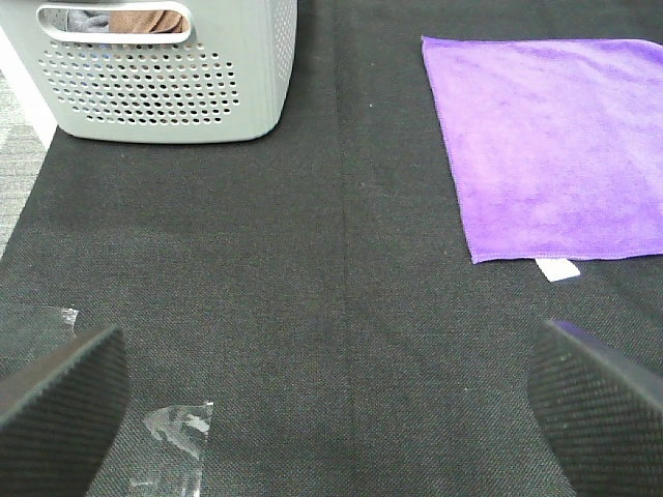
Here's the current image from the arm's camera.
Input: Left or right: which way must the jaws travel to line up with the small white tag seen at <557, 269>?
[1] right
[2] left
Output: 1
Input: I want to know how far the small white tag seen at <557, 269> is from the camera.
[1] 61.3 centimetres
[2] 87.6 centimetres
[3] 42.9 centimetres
[4] 125.3 centimetres
Output: 3
